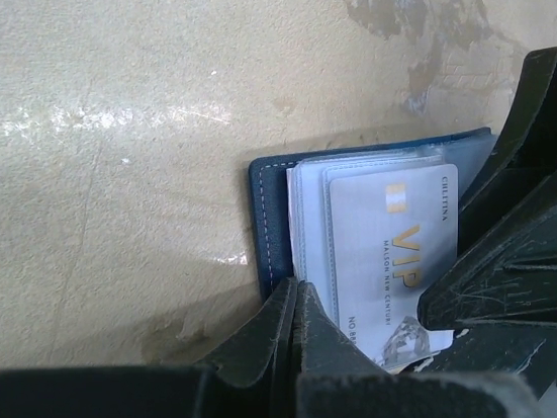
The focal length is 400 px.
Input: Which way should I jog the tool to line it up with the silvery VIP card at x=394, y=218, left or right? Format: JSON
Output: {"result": "right"}
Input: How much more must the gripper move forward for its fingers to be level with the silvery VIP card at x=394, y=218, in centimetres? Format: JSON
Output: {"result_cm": 2.3}
